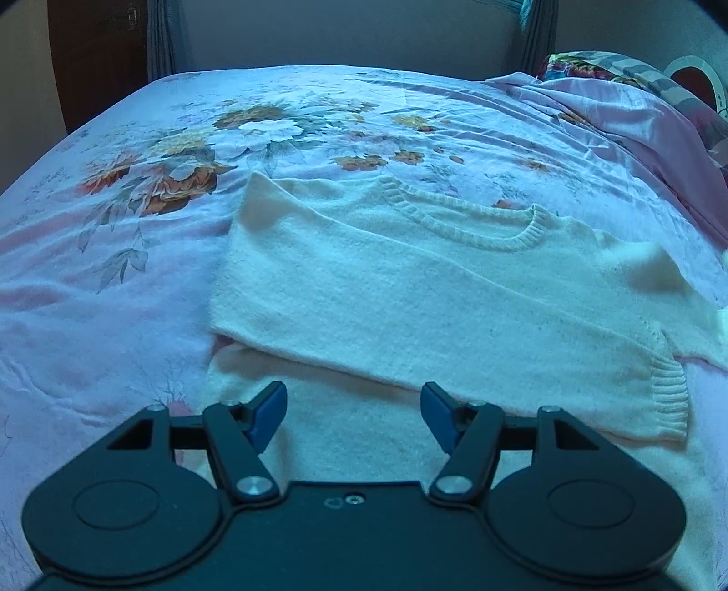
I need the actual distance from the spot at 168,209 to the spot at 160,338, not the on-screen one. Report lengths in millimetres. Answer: 166
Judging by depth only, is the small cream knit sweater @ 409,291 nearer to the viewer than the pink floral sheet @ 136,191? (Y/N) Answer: Y
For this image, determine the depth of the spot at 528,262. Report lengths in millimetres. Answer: 265
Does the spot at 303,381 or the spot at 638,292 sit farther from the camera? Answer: spot at 638,292
